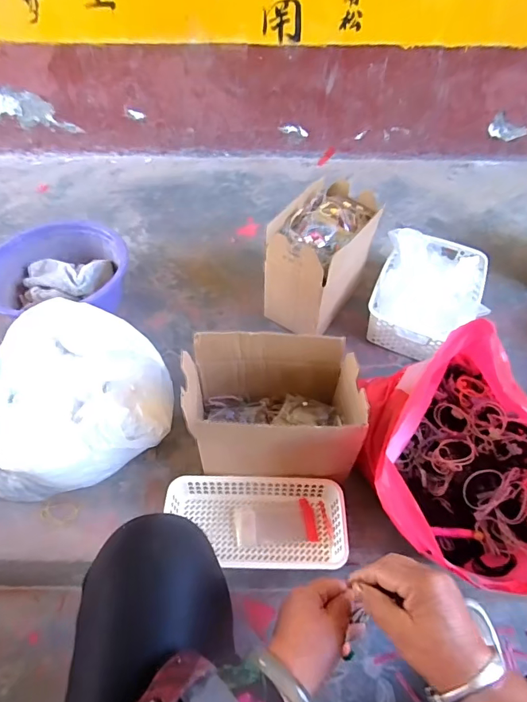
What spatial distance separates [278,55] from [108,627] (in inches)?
52.87

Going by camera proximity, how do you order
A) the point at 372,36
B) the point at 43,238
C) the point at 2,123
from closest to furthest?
the point at 43,238, the point at 372,36, the point at 2,123

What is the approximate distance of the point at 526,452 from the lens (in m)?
0.640

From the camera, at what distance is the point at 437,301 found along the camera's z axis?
3.022 feet

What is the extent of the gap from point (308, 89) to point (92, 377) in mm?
1073

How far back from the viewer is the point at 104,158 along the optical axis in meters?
1.385

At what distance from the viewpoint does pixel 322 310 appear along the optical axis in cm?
83.8

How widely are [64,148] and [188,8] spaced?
22.80 inches

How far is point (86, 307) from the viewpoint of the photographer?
764 mm

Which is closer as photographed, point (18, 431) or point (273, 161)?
point (18, 431)

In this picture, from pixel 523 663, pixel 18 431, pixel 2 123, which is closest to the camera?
pixel 18 431

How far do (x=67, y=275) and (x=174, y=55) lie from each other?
71.5cm

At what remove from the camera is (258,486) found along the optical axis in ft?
2.293

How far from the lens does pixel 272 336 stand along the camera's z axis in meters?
0.652

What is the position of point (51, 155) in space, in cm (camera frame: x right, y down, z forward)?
(-68.6, -63.4, 141.8)

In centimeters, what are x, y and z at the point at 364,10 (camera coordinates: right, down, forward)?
(26.0, -87.9, 113.2)

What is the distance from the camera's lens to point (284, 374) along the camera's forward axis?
2.295 ft

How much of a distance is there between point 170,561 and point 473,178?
1.499 m

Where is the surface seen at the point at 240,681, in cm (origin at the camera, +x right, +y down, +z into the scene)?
(-1.8, 25.7, 34.0)

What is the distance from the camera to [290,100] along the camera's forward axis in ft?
4.348

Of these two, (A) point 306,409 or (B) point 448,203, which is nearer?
(A) point 306,409

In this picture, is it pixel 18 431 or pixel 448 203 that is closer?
pixel 18 431

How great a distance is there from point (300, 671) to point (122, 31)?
141.3 cm
